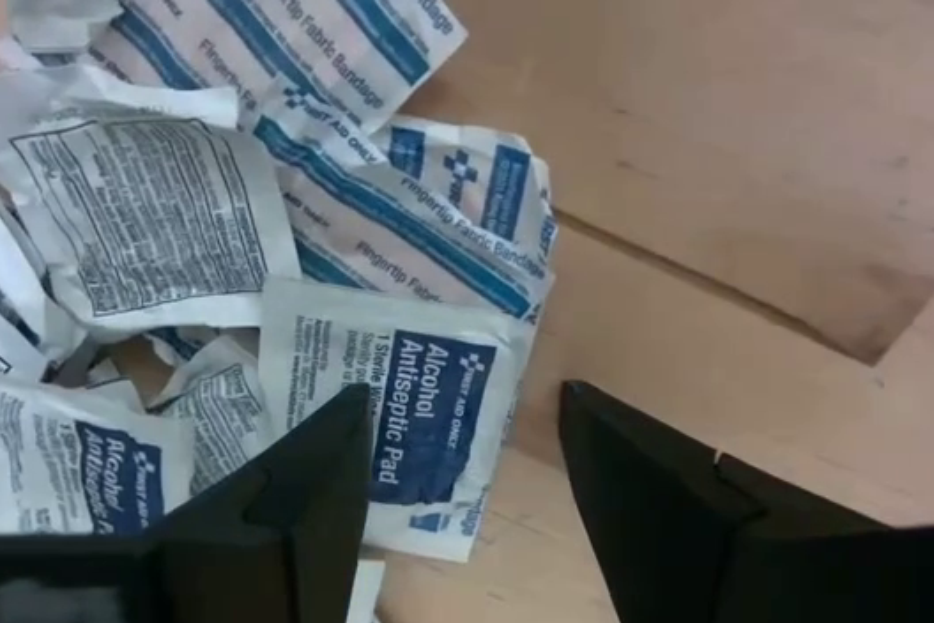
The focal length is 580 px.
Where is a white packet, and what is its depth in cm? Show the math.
Pixel: (142, 188)
Endpoints: (114, 79), (140, 329)
Size in pixels = √((140 − 114)² + (329 − 79)²) = 251 px
Real size ≈ 4.5 cm
Distance from the camera = focal length × real size ÷ size in pixels = 580 × 4.5 ÷ 251 = 10.4 cm
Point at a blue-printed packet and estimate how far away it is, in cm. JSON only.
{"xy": [92, 457], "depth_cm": 11.2}
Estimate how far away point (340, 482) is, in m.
0.08
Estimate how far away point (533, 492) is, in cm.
12.2
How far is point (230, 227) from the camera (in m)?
0.10
